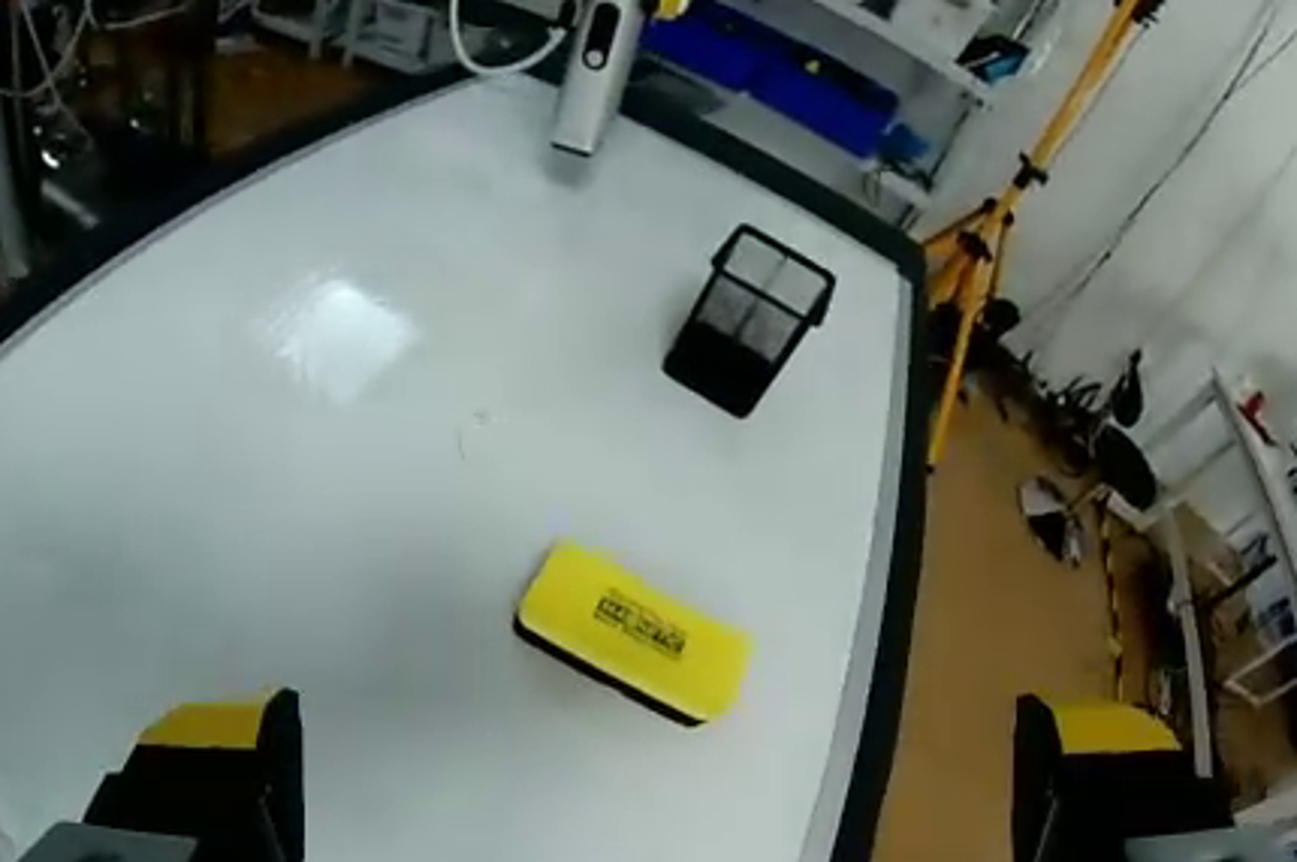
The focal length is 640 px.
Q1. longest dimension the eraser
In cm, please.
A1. 11.5 centimeters.

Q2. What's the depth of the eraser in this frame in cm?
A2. Depth: 29.2 centimeters.

